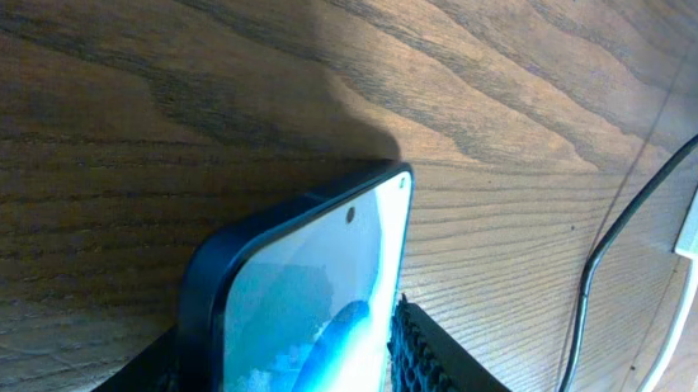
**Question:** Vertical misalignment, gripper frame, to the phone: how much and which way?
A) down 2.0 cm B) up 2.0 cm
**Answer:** B

